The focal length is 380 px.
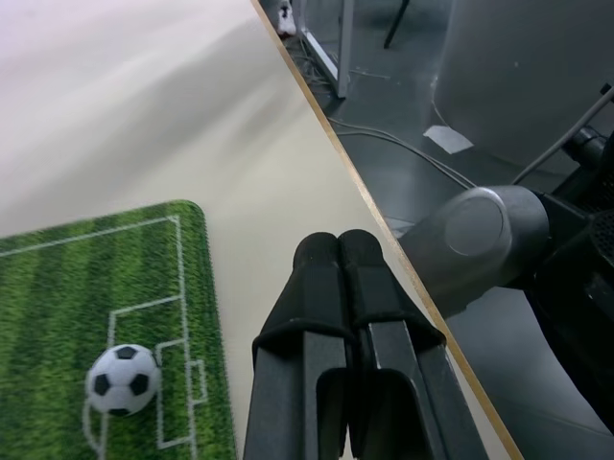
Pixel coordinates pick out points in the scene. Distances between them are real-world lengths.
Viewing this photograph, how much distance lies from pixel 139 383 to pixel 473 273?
31.0 cm

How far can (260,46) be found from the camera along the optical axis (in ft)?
1.120

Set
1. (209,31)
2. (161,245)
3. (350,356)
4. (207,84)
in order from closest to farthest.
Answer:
(350,356) → (161,245) → (207,84) → (209,31)

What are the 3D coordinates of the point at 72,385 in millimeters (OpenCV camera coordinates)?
(-92, 61, 147)

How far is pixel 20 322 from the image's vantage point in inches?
6.65

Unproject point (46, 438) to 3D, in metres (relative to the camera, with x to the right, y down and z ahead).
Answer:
(-0.094, 0.075, 0.135)

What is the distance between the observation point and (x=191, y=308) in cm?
16.6

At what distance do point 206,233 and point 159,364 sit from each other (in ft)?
0.232

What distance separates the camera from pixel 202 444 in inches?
5.06

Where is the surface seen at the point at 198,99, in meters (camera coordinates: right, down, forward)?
(-0.083, -0.101, 0.287)

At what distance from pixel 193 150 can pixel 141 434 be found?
0.556 feet

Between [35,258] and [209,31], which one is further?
[209,31]

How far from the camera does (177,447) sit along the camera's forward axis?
0.422 ft

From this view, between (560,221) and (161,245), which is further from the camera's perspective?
(560,221)

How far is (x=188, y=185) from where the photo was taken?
0.224 metres

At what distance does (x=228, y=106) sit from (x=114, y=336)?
183 millimetres

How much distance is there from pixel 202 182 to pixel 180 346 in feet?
0.343

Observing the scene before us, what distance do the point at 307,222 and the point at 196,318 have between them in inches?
2.84

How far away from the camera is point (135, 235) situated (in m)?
0.199

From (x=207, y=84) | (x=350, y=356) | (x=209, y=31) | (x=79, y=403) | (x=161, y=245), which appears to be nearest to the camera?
(x=350, y=356)

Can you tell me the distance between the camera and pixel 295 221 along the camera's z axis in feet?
0.648

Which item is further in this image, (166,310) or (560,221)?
(560,221)

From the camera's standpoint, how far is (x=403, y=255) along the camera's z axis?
0.596 feet
